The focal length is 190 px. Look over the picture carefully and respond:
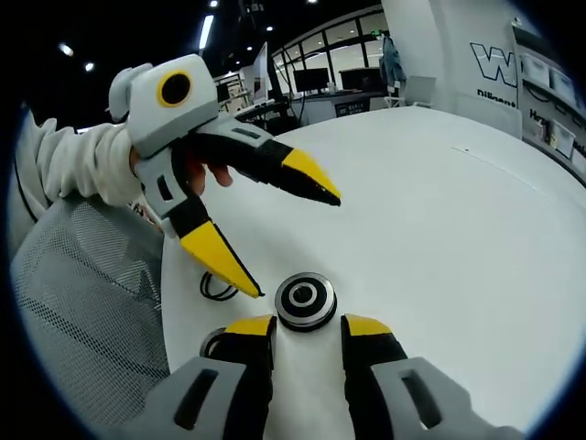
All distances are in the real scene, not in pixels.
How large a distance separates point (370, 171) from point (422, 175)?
3.23 inches

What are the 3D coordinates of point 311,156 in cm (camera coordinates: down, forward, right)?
(-13.6, 36.7, 1.9)

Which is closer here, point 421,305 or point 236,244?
point 421,305

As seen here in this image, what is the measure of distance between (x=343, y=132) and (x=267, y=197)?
32.7 centimetres

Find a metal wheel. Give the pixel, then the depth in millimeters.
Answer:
[306,301], 122 millimeters

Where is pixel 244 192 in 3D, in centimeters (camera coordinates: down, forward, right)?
(-5.5, 30.6, -9.5)

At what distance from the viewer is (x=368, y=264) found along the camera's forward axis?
0.504 feet

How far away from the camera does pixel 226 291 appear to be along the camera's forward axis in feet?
0.529

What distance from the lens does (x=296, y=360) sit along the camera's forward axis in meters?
0.106

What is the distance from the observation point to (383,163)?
0.288m

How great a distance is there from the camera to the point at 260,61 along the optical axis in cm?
58.2

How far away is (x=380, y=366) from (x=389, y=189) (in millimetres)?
222

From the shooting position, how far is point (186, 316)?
0.476 feet

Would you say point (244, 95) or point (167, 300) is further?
point (244, 95)

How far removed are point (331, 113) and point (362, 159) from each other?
196.3 centimetres

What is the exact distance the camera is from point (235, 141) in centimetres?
12.6

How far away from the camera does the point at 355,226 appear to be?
19.2cm

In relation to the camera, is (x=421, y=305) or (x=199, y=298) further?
(x=199, y=298)
